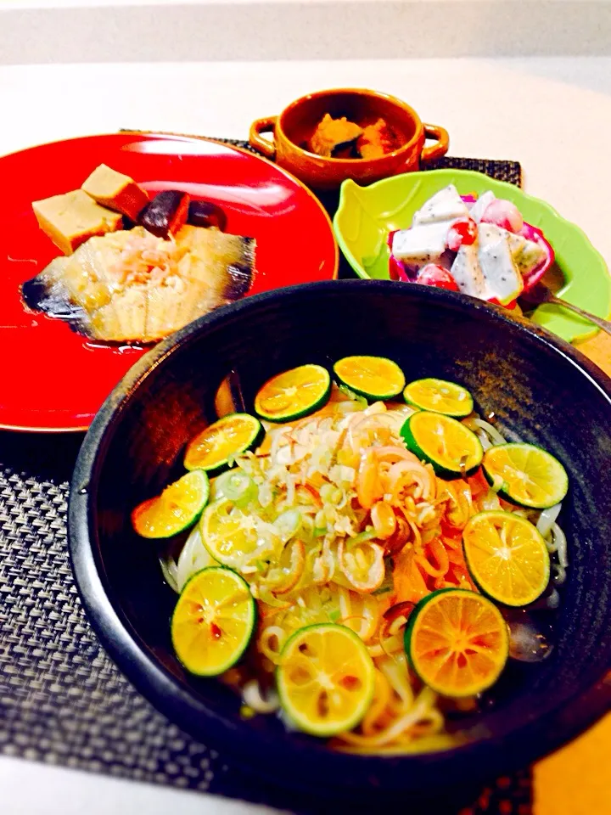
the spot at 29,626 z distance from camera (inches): 13.0
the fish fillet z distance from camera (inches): 17.7
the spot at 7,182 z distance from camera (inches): 19.4
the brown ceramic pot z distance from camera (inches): 19.8
